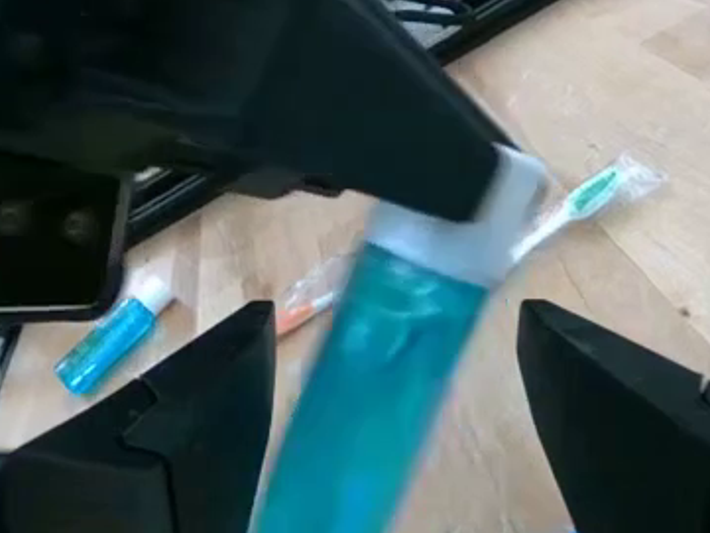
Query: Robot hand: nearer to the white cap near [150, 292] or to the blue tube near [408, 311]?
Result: the blue tube
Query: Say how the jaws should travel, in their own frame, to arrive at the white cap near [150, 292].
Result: 14.0 cm to the left; 14.9 cm down; 29.8 cm forward
